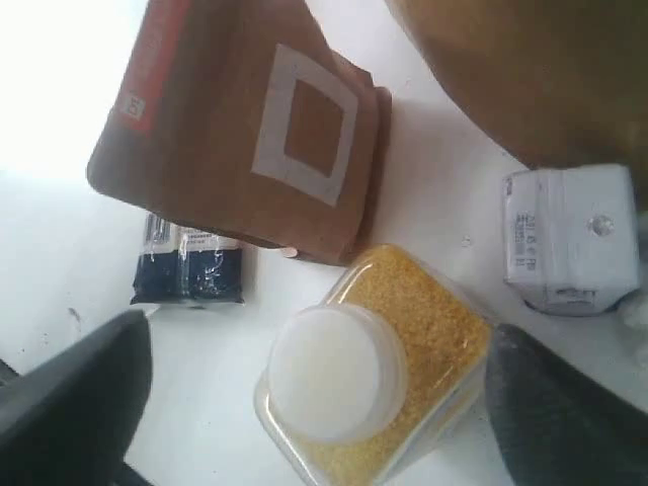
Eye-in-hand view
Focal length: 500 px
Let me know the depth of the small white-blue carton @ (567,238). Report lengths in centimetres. 17.4cm.
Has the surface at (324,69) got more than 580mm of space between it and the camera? No.
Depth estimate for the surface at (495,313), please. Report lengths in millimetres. 274mm.
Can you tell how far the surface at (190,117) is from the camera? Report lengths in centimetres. 20.5cm.
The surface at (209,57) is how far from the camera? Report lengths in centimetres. 21.3cm.
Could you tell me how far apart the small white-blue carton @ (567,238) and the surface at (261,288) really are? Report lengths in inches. 8.6in.
